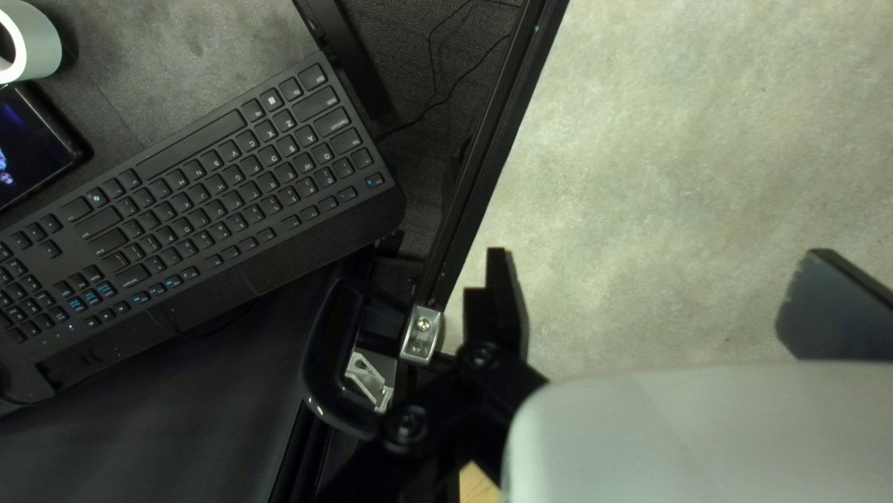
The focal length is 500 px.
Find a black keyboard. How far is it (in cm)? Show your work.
Pixel: (274, 163)
Opposite edges: (140, 153), (210, 276)
Span in pixels = √((210 - 140)² + (276 - 153)²) = 142 px
Real span ≈ 12.5 cm
Distance from the camera = focal length · real span / span in pixels = 500 · 12.5 / 142 = 44.0 cm
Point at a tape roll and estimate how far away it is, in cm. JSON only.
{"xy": [29, 27], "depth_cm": 38.4}
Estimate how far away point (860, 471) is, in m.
0.064
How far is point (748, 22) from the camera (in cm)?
25.0
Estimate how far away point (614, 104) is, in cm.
26.6
